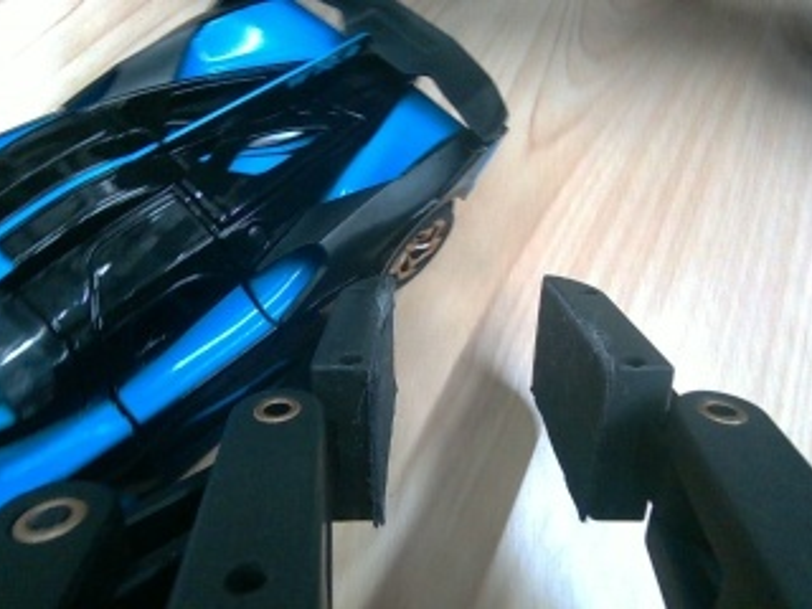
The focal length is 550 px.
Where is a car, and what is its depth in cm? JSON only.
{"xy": [123, 252], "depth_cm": 7.3}
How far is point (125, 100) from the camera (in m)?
0.085
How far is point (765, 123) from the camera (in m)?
0.165
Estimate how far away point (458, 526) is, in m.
0.100
